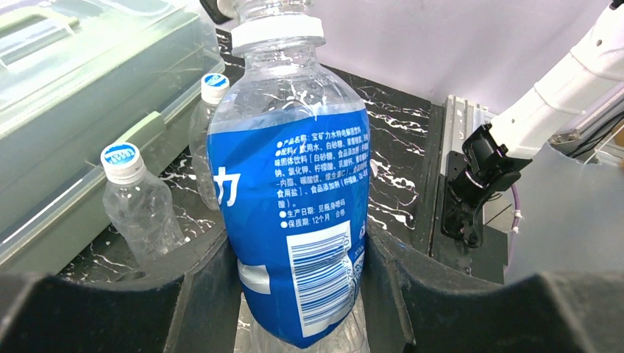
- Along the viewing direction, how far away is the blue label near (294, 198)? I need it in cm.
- Maybe 9 cm.
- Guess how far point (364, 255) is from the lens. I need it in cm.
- That's 12 cm.
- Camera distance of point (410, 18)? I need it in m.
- Point (410, 18) sits about 0.66 m away.
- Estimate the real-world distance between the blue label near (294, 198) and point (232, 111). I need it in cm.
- Roughly 3 cm.
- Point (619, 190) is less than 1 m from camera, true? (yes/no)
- Yes.
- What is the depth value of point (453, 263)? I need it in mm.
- Around 502 mm.
